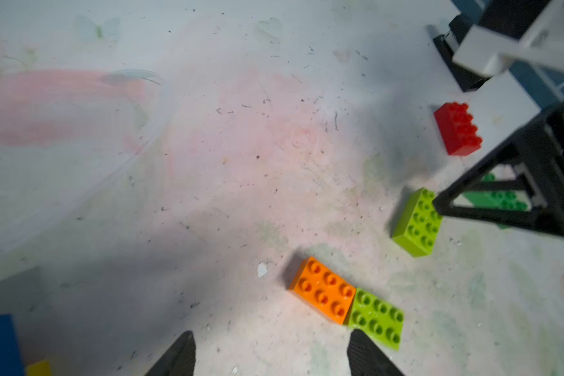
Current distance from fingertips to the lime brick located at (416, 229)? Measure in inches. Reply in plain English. The distance from the fingertips to the lime brick located at (416, 229) is 7.4 inches.
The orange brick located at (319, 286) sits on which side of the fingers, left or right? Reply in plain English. The lateral correction needed for the orange brick located at (319, 286) is to the right.
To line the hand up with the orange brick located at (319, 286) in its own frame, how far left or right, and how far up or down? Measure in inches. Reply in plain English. The alignment correction needed for the orange brick located at (319, 286) in gripper coordinates is 1.5 inches to the right and 1.8 inches down.
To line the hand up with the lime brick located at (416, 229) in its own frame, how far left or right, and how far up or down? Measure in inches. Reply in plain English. To line the gripper up with the lime brick located at (416, 229) in its own frame, it should move 5.6 inches to the right and 1.0 inches down.
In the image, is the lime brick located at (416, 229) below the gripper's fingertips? No.
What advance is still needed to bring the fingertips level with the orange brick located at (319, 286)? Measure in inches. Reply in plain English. In the gripper's forward direction, the gap from the tips to the orange brick located at (319, 286) measures 2.8 inches.
